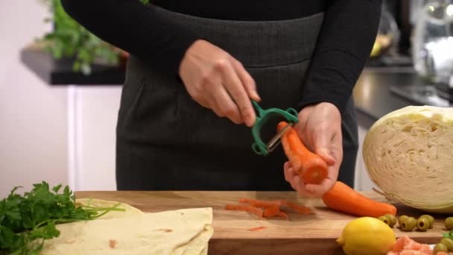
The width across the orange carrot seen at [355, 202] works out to 0.04 metres.
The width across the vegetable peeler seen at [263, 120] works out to 0.08 metres.
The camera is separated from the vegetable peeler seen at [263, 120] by 2.15 metres.
